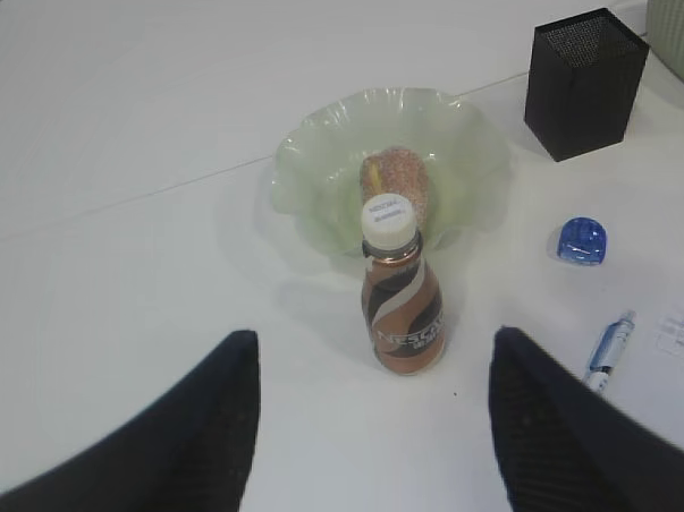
If you stood in front of the camera looking at it, would the pen holder at 591,93 be on your left? -> Yes.
If you ran np.fliplr on the photo, which side would the pen holder at 591,93 appear on, right or left? -> Left.
